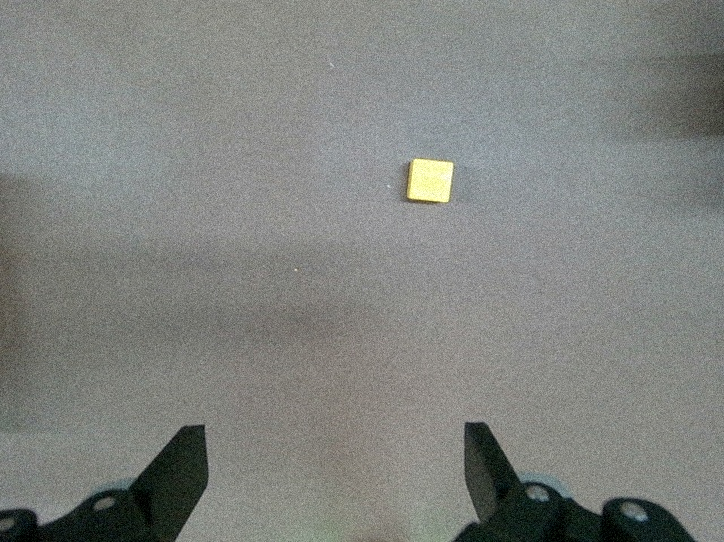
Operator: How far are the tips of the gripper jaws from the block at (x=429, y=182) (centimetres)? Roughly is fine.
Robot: 43 cm.
